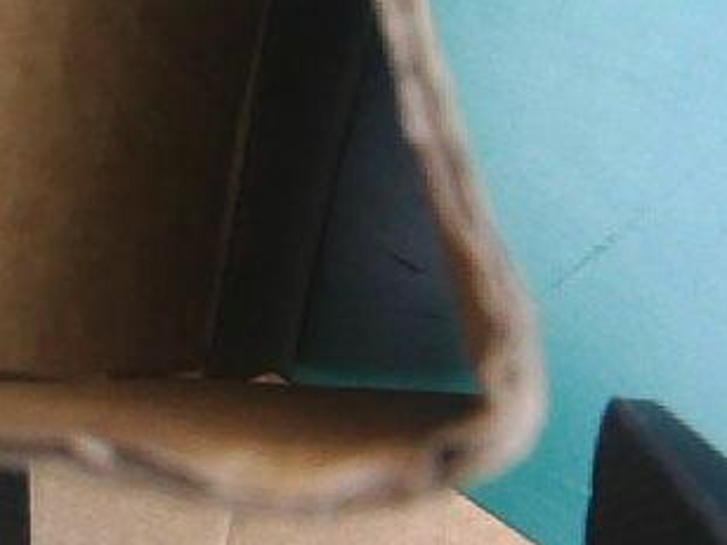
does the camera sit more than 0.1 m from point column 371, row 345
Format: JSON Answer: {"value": true}
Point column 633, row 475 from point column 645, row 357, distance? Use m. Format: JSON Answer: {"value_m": 0.119}
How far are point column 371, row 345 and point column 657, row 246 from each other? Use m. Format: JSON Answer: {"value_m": 0.058}
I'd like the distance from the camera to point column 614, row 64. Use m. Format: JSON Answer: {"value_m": 0.227}
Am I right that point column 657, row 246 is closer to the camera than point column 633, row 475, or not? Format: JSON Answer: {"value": false}
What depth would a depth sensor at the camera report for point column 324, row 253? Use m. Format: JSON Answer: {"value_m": 0.232}
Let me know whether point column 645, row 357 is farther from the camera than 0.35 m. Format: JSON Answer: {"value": false}
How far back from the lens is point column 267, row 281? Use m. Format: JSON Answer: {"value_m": 0.230}
